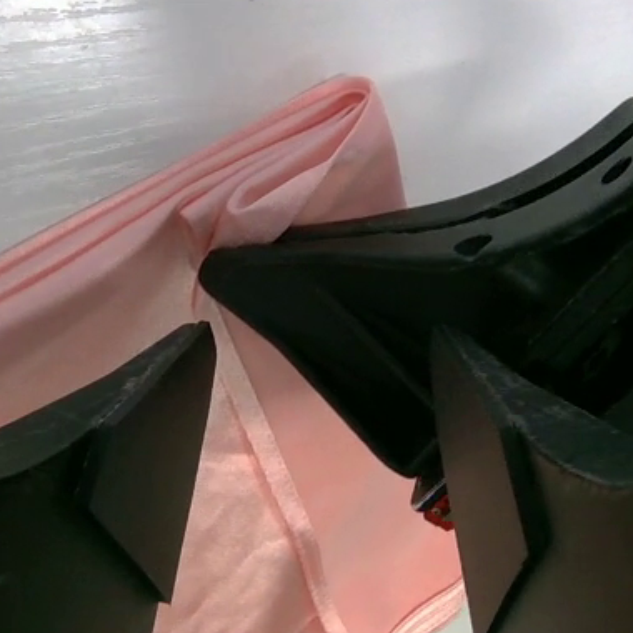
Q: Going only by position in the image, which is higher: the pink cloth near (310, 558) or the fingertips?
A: the fingertips
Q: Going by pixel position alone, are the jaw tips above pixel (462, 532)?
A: yes
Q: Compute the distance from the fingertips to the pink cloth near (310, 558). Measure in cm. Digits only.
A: 14.4
